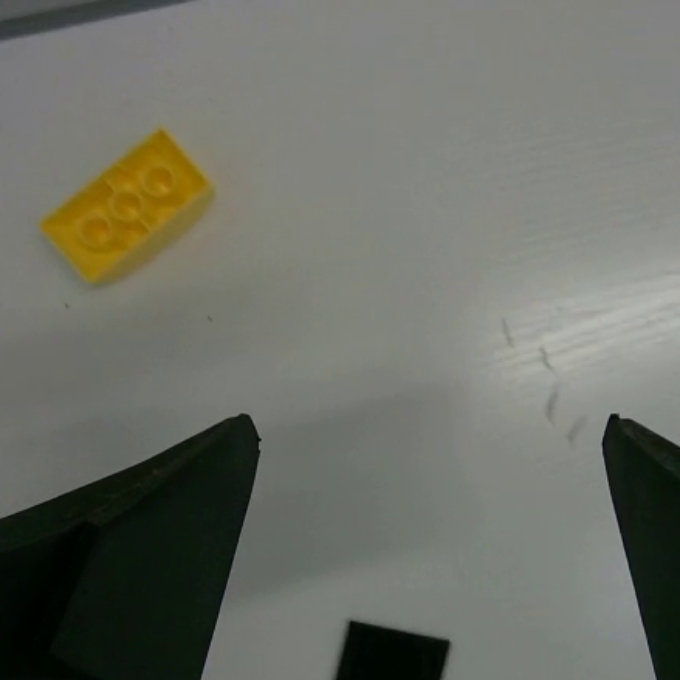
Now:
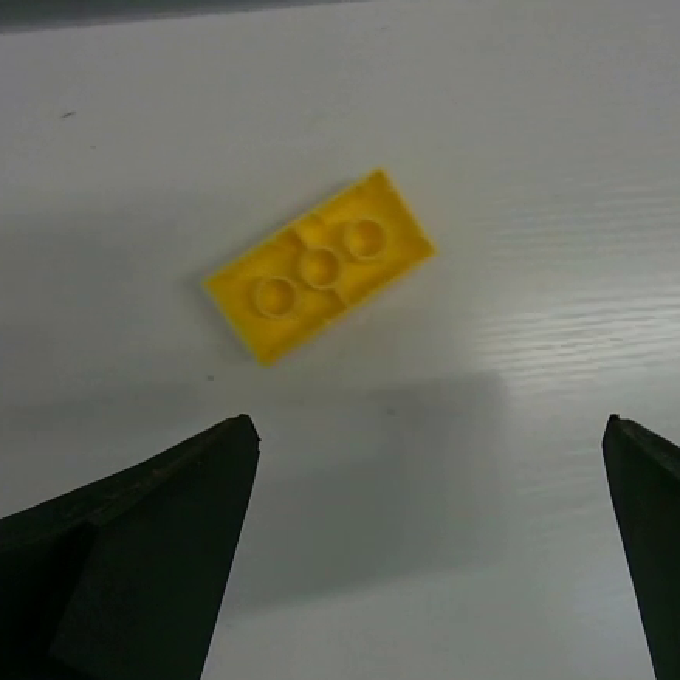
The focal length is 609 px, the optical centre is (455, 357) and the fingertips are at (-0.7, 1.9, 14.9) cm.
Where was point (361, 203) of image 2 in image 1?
[152, 156]
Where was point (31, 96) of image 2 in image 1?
out of view
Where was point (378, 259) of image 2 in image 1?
[168, 195]
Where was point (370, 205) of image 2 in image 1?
[159, 156]
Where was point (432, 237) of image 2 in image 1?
[208, 175]
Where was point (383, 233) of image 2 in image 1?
[170, 176]
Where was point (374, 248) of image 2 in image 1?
[164, 188]
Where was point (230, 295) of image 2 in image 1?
[61, 234]
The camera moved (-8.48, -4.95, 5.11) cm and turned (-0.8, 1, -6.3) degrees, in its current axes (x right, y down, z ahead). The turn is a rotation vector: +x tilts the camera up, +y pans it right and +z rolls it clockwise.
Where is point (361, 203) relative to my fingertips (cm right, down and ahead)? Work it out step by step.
In image 1: (152, 156)
Lens distortion: small
Corrected for the turn = (152, 156) rotated by (0.8, -1, 6.3) degrees = (162, 112)
Parallax in x = 162 - 361 = -199 px
Pixels from centre = 162 - 455 = -293 px
Depth = (focal length * move right - pixels from centre * move ahead) / parallax = (609 * (-8.48) - (-293) * 5.11) / (-199) = (-5164.32 - (-1497.23)) / (-199) = -3667.09 / (-199) = 18.4 cm
Right of the camera = (x - centre x) * depth / focal length = (361 - 455) * 18.4 / 609 = -2.8 cm
Down from the camera = (y - centre y) * depth / focal length = (203 - 357) * 18.4 / 609 = -4.7 cm
From the fingertips = (right, down, depth) - fingertips = (-2.8, -4.7, 18.4) - (-0.7, 1.9, 14.9) = (-2.1, -6.6, 3.5) cm
Between the fingers? no
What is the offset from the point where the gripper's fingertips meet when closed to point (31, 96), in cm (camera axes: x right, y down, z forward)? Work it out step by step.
In image 1: out of view, so can't triangulate
Depth ~ 18.6 cm
Right of the camera ~ -13.1 cm
Down from the camera ~ -8.1 cm
From the fingertips = (right, down, depth) - fingertips = (-13.1, -8.1, 18.6) - (-0.7, 1.9, 14.9) = (-12.4, -10.0, 3.7) cm
Between the fingers? no
